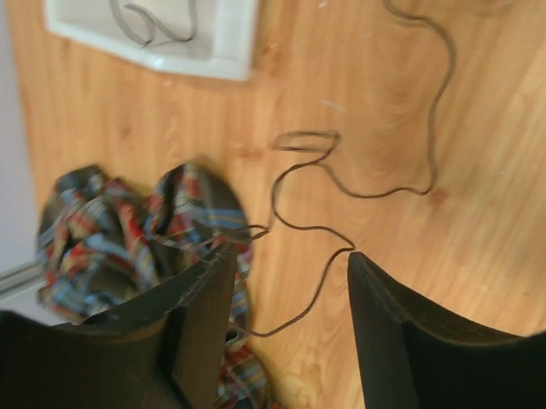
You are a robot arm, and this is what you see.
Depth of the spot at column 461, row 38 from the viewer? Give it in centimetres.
22.2 cm
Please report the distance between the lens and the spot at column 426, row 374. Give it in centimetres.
6.1 cm
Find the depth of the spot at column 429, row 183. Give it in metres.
0.260 m
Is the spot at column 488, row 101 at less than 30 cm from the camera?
Yes
